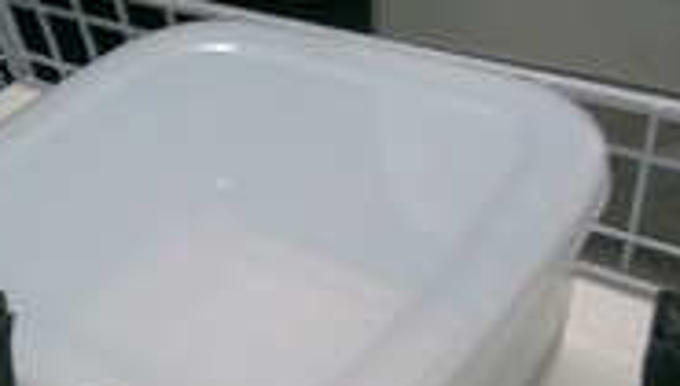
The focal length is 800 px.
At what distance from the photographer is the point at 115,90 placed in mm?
207

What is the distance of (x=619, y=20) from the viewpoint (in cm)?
161.9

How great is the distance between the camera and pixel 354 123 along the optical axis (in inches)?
7.39

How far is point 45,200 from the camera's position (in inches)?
6.80

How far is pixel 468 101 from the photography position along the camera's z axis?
18.8 centimetres

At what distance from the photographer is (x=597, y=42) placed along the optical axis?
5.453ft
